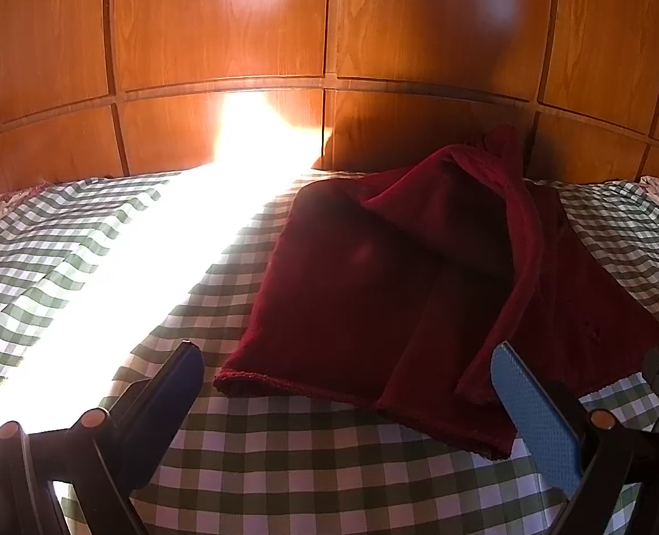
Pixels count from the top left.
<question>how far away is pixel (x=279, y=191) from pixel (x=86, y=1)
I need it in cm. No need to be exact. Don't use digits.</question>
<answer>fifty centimetres</answer>
<question>How far off is pixel (x=408, y=391) from whoever took this picture (cm)? No need to be exact. Don't use digits.</question>
<answer>twenty-two centimetres</answer>
<question>camera to pixel (x=86, y=1) distance pls
I need it in cm. No need to be exact. Don't use digits.</question>
<answer>thirty-six centimetres</answer>
